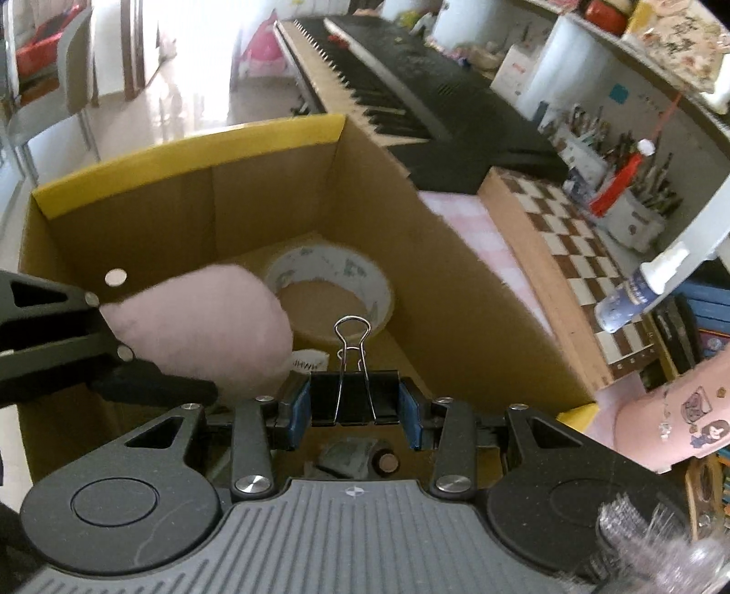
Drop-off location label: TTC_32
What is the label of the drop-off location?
The drop-off location is labelled TTC_32.
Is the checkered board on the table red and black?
No, it's brown and white.
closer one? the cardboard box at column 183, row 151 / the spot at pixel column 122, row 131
cardboard box at column 183, row 151
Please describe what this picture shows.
A black and grey gripper holds a binder clip above an open cardboard box containing a roll of tape and a soft pink object, with a keyboard and a chessboard in the background.
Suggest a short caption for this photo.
Gripper at work over a box
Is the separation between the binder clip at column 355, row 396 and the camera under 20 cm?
Yes.
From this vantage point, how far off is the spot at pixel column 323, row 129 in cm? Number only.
20.9
